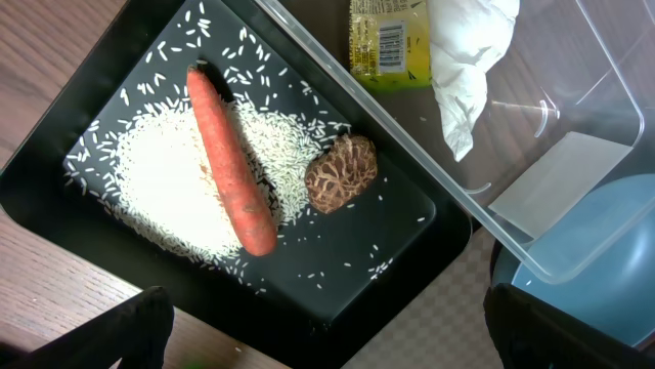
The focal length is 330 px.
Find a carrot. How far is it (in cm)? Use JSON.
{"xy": [249, 213], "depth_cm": 22.9}
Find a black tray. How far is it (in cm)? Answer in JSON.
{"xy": [308, 324], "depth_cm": 30.8}
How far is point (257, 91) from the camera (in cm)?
23.1
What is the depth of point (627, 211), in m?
0.232
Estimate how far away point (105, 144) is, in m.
0.225
